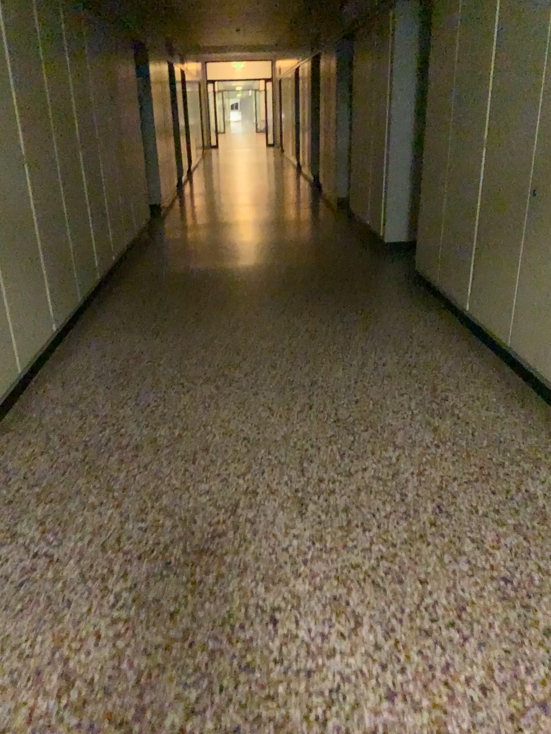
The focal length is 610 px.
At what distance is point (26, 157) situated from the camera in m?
3.30

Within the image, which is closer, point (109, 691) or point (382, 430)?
point (109, 691)

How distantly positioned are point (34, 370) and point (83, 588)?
1.85m

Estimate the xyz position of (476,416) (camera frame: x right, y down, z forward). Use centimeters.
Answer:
(96, 27, 289)

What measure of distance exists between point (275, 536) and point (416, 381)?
1452 millimetres

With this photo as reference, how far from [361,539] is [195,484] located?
72 centimetres

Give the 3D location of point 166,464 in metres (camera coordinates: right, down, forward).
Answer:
(-0.46, 0.45, 2.59)

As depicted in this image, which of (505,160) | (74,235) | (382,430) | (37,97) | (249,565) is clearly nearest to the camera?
(249,565)

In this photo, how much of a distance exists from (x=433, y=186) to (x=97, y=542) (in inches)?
134

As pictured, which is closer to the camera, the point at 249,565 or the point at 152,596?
the point at 152,596

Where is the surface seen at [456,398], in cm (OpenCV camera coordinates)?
(91, 20, 306)

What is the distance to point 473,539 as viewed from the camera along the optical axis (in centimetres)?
207

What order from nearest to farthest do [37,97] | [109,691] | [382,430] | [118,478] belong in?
1. [109,691]
2. [118,478]
3. [382,430]
4. [37,97]

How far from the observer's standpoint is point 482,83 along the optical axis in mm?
3395

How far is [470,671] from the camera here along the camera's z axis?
160 centimetres

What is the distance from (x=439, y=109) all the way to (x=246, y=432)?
9.09ft

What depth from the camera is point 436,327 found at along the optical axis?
405cm

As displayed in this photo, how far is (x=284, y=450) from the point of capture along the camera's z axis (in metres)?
2.68

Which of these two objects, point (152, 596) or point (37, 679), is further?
point (152, 596)

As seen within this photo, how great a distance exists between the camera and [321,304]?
15.0ft

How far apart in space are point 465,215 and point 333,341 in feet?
3.69

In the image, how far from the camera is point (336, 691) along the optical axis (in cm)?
155

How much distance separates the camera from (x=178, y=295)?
4.91 metres
